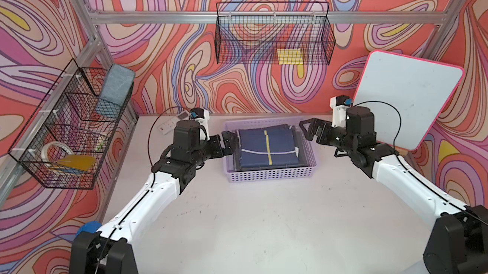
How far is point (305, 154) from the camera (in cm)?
107.0
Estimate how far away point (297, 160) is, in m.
1.003
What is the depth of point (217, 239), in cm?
88.3
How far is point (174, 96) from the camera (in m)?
1.195
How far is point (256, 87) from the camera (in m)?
1.160
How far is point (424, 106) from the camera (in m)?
0.894
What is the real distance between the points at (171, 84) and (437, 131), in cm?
104.0
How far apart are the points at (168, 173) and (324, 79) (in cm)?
80.6
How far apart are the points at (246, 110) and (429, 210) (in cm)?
88.3
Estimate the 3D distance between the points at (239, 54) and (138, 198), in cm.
70.3
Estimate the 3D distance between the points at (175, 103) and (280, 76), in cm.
47.5
